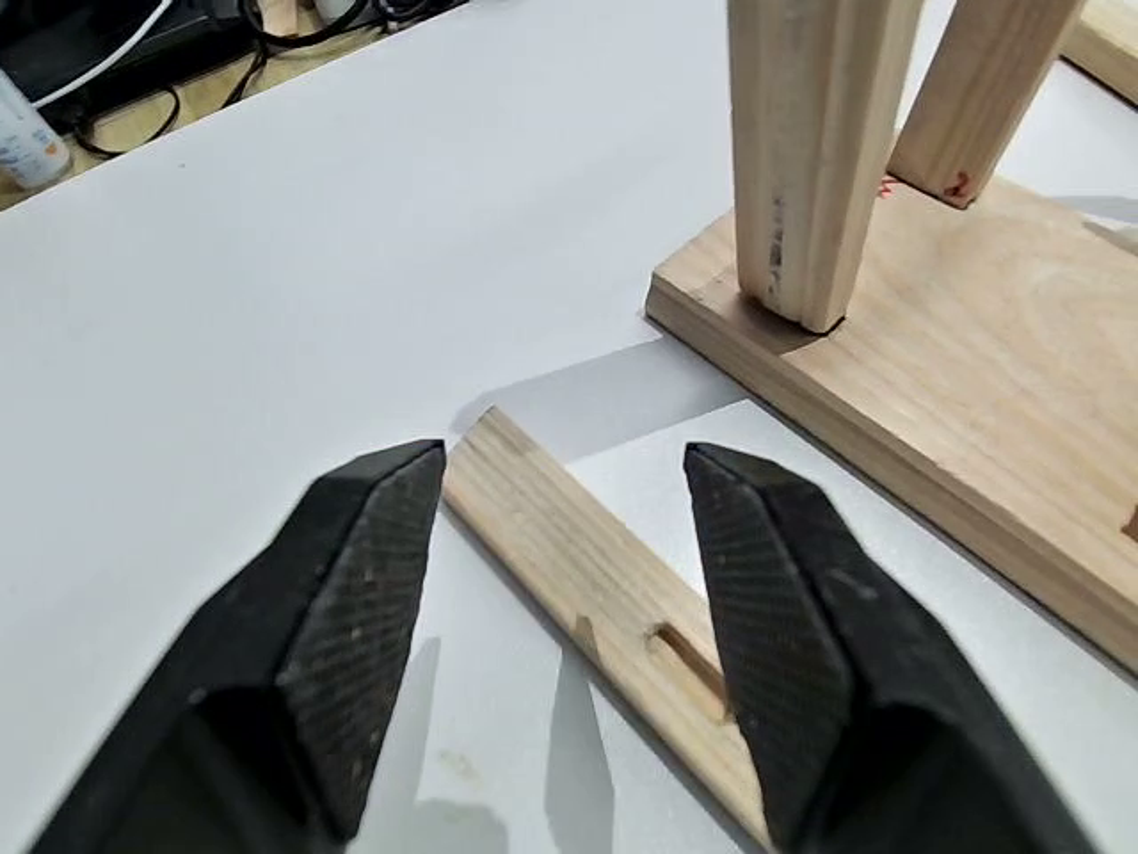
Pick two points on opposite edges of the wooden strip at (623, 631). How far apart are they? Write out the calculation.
True span ≈ 3.7 cm
Edge pixels: (592, 660), (680, 579)
Apparent span = √((680 - 592)² + (660 - 579)²) = 120 px
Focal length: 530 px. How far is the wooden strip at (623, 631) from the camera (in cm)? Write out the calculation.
Depth = focal length × true span / apparent span = 530 × 3.7 / 120 = 16.3 cm
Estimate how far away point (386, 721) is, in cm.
7.5
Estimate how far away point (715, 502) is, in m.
0.086
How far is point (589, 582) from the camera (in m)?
0.168
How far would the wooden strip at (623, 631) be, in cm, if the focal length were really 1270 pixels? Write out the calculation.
Depth = focal length × true span / apparent span = 1270 × 3.7 / 120 = 39.2 cm
